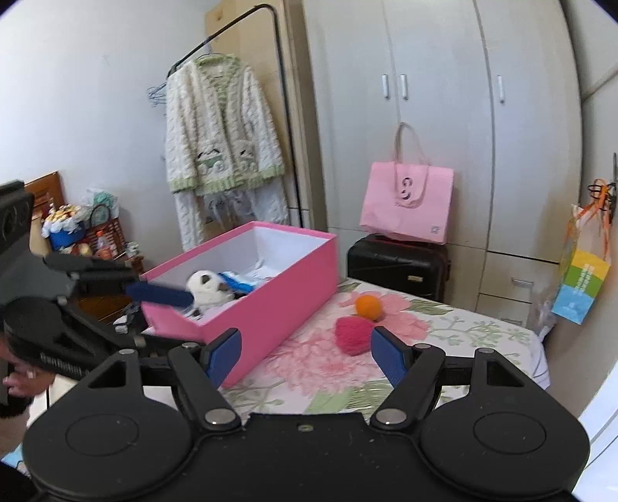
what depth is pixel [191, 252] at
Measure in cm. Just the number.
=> 48.3
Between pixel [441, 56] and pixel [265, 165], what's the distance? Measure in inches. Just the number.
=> 35.7
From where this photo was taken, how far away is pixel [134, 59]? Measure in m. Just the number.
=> 1.232
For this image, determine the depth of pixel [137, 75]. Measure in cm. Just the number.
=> 127.7
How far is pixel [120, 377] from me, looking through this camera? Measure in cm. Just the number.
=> 7.0
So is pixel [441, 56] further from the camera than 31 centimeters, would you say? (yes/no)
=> Yes
